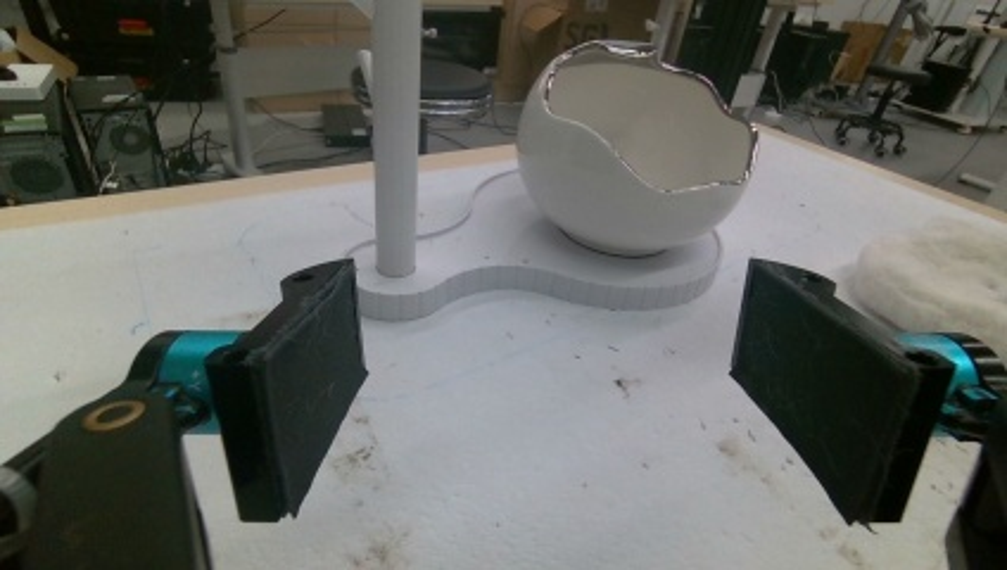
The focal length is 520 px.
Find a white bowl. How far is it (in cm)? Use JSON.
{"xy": [635, 146], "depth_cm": 35.0}
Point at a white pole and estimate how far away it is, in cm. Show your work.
Position in the image: (393, 77)
Edge pixels: (372, 138), (415, 139)
Size in the image = √((415 − 372)² + (139 − 138)²) = 43 px
Real size ≈ 1.9 cm
Distance from the camera = focal length × real size / size in the image = 520 × 1.9 / 43 = 23.0 cm
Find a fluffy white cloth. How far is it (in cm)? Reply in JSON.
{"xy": [932, 269], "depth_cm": 36.1}
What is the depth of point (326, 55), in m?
2.093
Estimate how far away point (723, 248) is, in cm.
33.9
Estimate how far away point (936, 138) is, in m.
3.250
